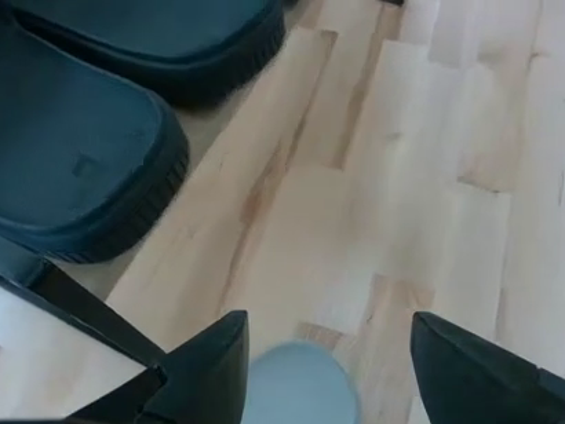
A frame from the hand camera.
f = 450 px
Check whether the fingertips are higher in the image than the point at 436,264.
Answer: no
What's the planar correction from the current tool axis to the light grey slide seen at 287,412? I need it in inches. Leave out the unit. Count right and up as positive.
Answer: [-0.5, -4.9]
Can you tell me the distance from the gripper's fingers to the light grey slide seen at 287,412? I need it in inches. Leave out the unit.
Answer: 6.8
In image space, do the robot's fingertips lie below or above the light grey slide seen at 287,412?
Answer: above
